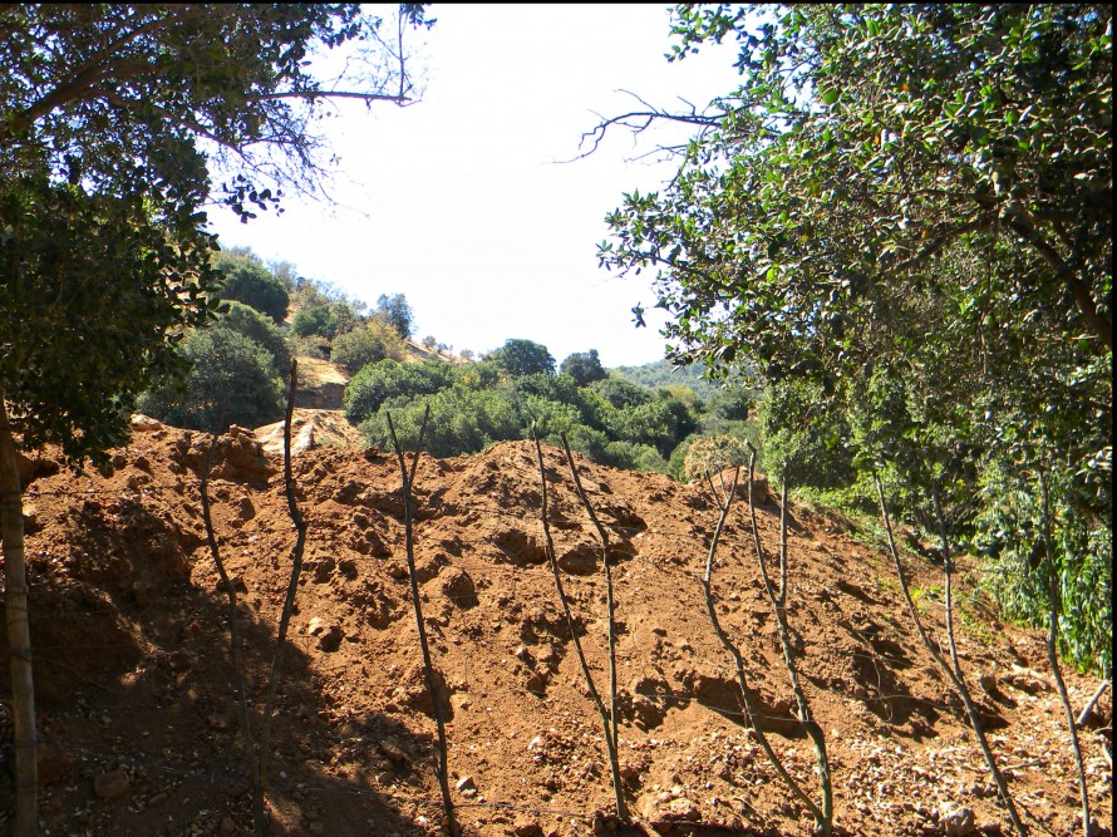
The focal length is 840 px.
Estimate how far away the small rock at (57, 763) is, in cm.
391.4
